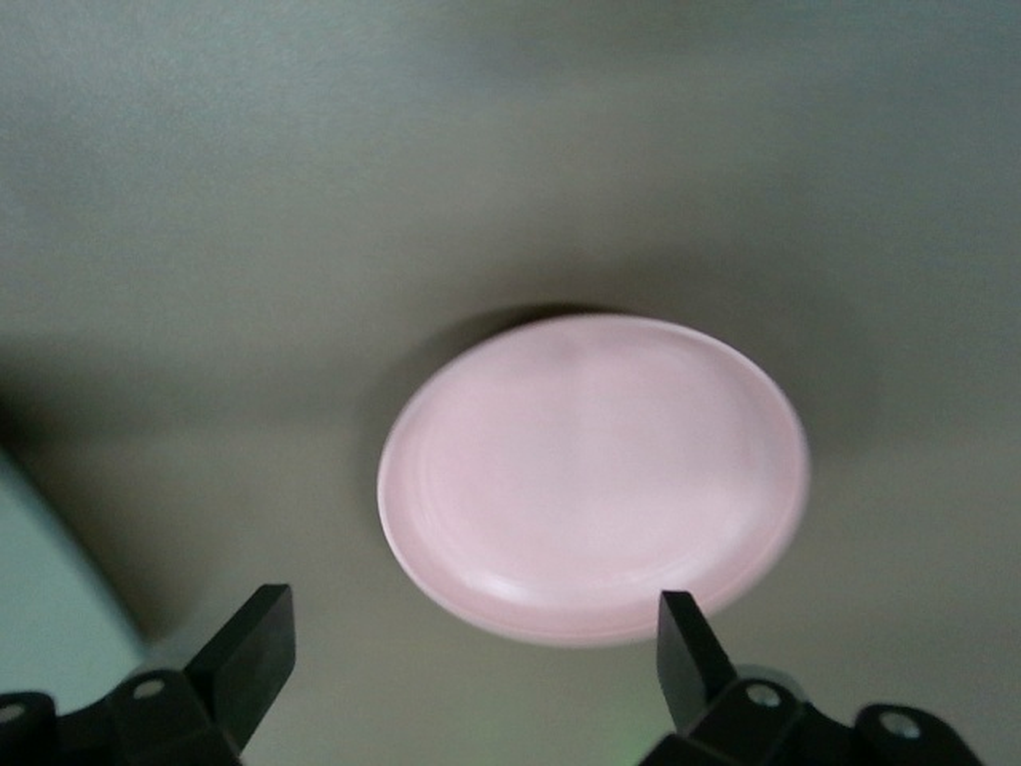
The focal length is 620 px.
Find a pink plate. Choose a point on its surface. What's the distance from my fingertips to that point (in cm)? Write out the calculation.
Where the fingertips would meet: pixel (476, 623), depth ≈ 16.4 cm
Pink plate: pixel (594, 463), depth ≈ 30.0 cm
Forward = object depth - fingertip depth = 30.0 - 16.4 = 13.6 cm
Right of the fingertips ≈ 4.8 cm
Down from the fingertips ≈ -2.7 cm
Total distance = √(forward² + right² + down²) = √(13.6² + 4.8² + (-2.7)²) = 14.7 cm
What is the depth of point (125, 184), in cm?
23.1
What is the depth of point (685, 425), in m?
0.289
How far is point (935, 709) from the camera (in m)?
0.419
